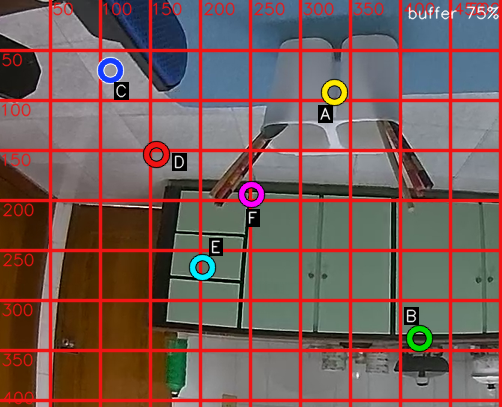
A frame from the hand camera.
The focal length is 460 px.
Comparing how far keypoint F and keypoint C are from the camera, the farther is keypoint F.
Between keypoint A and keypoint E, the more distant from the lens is keypoint E.
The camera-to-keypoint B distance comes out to 2.0 meters.
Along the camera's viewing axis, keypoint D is 2.2 meters out.
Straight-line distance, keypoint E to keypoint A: 1.9 meters.
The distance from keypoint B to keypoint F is 1.1 meters.
